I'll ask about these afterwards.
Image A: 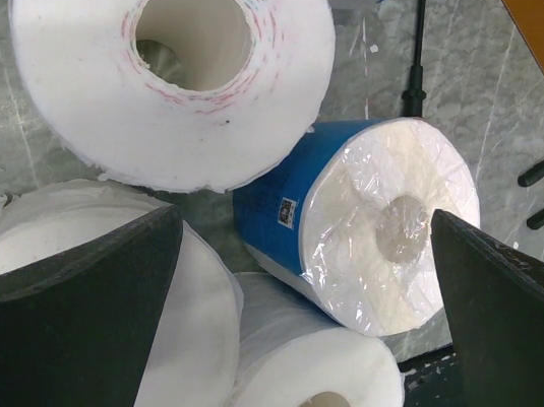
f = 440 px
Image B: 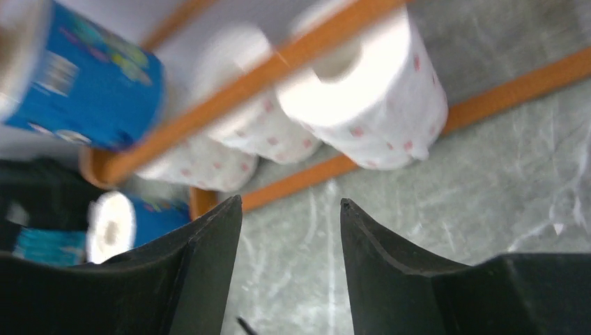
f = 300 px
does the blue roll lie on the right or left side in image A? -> right
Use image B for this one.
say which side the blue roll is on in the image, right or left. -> left
